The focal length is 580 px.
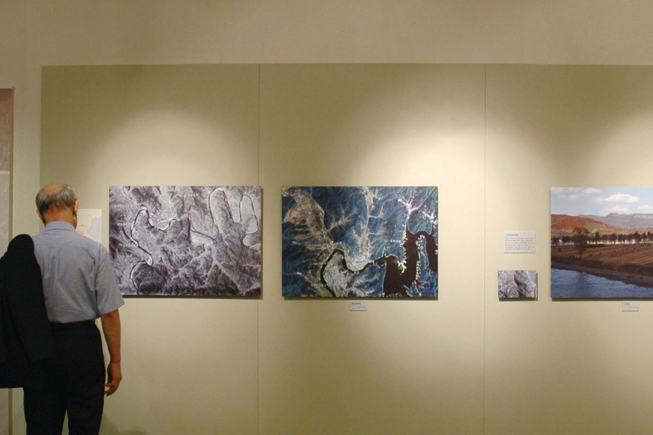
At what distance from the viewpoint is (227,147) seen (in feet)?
12.6

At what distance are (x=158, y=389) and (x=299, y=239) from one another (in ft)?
4.30

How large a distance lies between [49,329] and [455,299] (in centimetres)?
223

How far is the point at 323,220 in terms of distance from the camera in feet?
12.1

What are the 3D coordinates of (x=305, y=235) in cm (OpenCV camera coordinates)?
(-11, 12, 370)

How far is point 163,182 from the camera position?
12.8 feet

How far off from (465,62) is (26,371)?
9.90 ft

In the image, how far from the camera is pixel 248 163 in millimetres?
3811

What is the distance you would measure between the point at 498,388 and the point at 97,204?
2804 mm

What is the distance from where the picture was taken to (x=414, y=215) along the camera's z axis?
3.59 metres

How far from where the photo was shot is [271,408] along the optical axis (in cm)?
371

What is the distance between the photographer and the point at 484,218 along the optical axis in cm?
354

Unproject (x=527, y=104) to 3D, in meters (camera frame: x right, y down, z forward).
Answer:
(1.28, -0.71, 3.54)

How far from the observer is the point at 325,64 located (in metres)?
3.76

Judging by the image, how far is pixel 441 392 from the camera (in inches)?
139

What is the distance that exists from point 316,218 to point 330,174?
290 mm

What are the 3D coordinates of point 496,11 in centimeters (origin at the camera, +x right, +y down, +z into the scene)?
(111, -133, 365)

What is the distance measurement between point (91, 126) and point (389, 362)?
8.00 ft
